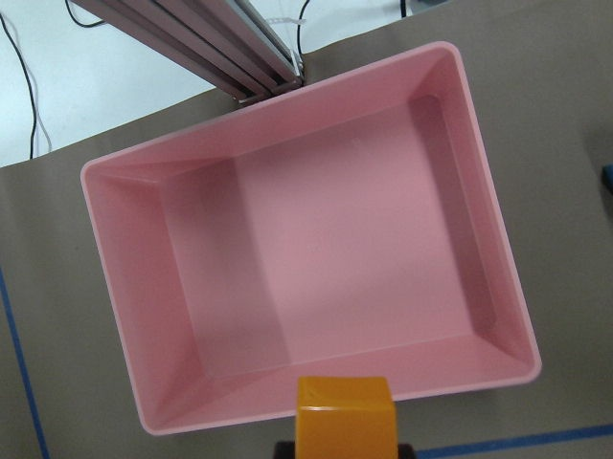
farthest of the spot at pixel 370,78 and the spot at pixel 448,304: The spot at pixel 448,304.
